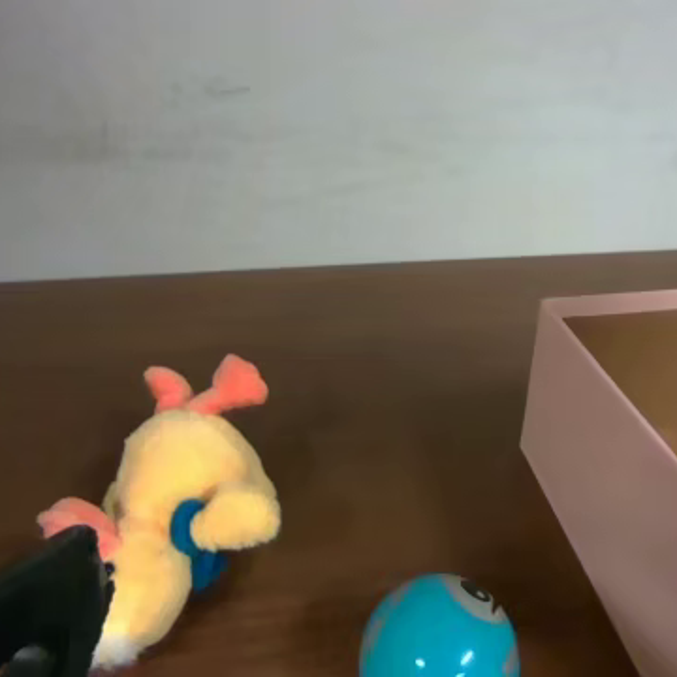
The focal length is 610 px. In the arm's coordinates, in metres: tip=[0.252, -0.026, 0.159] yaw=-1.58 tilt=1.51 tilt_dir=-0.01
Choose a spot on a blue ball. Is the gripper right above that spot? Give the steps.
Blue ball: at (440, 630)
Spot straight below the gripper: below the picture
Error right in the picture ≈ 0.015 m
Error up in the picture ≈ 0.066 m
Picture right, in the arm's axes = (cos(yaw), sin(yaw)) = (cos(-1.58), sin(-1.58)) = (-0.009, -1.000)
Picture up, in the arm's axes = (-sin(yaw), cos(yaw)) = (1.000, -0.009)
Move = error right · picture right + error up · picture up = 0.015 · (-0.009, -1.000) + 0.066 · (1.000, -0.009) = (0.066, -0.016) m
Target = tip + move = (0.252, -0.026) + (0.066, -0.016) = (0.318, -0.042) m
Length of the move = √(0.066² + (-0.016)²) = 0.068 m
Lined up (within 0.02 m)? 0.068 ≥ 0.02, so no
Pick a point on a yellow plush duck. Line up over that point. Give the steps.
Yellow plush duck: at (188, 501)
Spot straight below the gripper: below the picture
Error right in the picture ≈ -0.092 m
Error up in the picture ≈ 0.131 m
Picture right, in the arm's axes = (cos(yaw), sin(yaw)) = (cos(-1.58), sin(-1.58)) = (-0.009, -1.000)
Picture up, in the arm's axes = (-sin(yaw), cos(yaw)) = (1.000, -0.009)
Move = error right · picture right + error up · picture up = -0.092 · (-0.009, -1.000) + 0.131 · (1.000, -0.009) = (0.132, 0.091) m
Target = tip + move = (0.252, -0.026) + (0.132, 0.091) = (0.384, 0.065) m
Length of the move = √(0.132² + 0.091²) = 0.160 m
Lined up before the move (within 0.02 m)? 0.160 ≥ 0.02, so no
